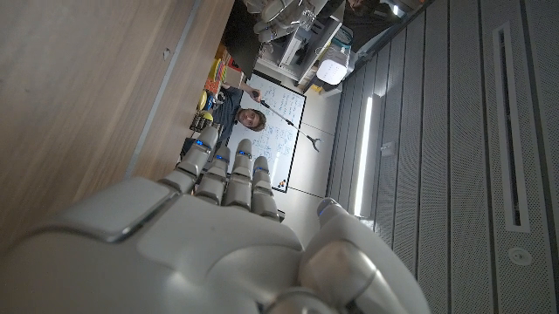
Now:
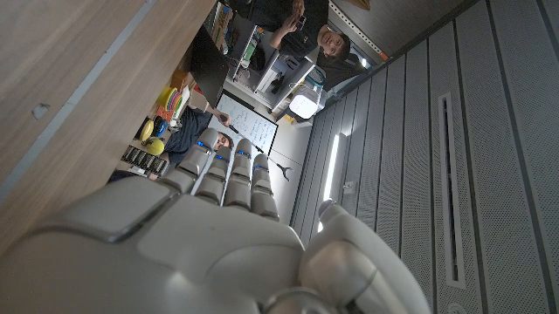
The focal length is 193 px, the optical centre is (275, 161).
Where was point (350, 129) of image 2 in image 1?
[385, 88]
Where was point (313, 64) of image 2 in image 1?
[339, 23]
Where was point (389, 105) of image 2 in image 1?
[430, 52]
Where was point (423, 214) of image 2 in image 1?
[475, 163]
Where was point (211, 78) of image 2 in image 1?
[245, 49]
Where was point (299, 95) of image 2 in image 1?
[326, 60]
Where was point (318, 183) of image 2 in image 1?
[352, 150]
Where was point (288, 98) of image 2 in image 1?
[314, 67]
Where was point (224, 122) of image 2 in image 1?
[255, 98]
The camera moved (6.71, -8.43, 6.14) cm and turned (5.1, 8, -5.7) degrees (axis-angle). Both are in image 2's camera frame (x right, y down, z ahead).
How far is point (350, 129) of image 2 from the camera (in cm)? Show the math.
In image 1: (385, 88)
Lens distortion: small, but non-square pixels can throw off triangulation
Depth by eye: about 225.6 cm
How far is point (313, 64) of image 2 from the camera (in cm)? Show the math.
In image 1: (339, 23)
Lens distortion: small, but non-square pixels can throw off triangulation
Depth by eye: about 190.4 cm
